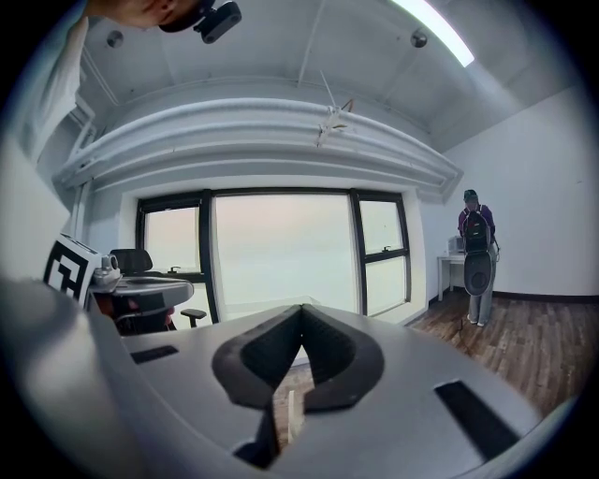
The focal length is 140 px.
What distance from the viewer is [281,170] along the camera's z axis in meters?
1.233

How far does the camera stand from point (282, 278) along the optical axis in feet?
4.842

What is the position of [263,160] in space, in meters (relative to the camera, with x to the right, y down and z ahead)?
(-0.351, -0.700, 1.203)

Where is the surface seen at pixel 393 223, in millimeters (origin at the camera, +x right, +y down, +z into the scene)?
(1373, -184, 1875)

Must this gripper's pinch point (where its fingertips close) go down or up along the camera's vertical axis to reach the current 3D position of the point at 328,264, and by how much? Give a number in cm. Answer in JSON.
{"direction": "down", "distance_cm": 28.4}

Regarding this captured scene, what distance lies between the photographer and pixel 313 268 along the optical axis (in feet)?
5.129

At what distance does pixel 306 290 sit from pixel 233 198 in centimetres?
130.3

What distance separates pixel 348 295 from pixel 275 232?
1171 millimetres

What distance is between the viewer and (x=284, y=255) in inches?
59.30

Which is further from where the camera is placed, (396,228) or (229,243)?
(396,228)

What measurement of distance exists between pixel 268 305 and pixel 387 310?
65.70 inches

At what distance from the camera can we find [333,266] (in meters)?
1.622

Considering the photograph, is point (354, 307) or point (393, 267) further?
point (393, 267)

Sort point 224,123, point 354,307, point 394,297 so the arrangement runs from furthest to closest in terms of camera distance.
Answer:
1. point 394,297
2. point 354,307
3. point 224,123

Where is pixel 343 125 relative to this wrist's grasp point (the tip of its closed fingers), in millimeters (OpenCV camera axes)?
(363, -986, 890)

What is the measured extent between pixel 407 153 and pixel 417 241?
47.38 inches

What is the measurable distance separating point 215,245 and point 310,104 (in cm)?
149.9

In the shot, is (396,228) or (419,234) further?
(396,228)

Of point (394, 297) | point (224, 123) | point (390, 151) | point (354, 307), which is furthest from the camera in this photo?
point (394, 297)

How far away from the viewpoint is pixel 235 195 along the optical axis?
144.0 cm

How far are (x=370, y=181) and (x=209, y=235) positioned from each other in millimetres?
1851

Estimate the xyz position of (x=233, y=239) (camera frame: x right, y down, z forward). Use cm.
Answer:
(-71.1, 4.7, 140.1)

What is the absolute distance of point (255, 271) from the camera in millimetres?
1419

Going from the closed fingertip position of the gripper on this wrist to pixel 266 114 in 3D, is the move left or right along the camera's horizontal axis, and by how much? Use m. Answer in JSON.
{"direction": "left", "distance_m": 0.228}

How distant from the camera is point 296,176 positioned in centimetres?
128.1

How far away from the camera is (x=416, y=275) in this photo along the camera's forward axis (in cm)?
168.9

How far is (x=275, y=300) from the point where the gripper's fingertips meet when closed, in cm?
150.5
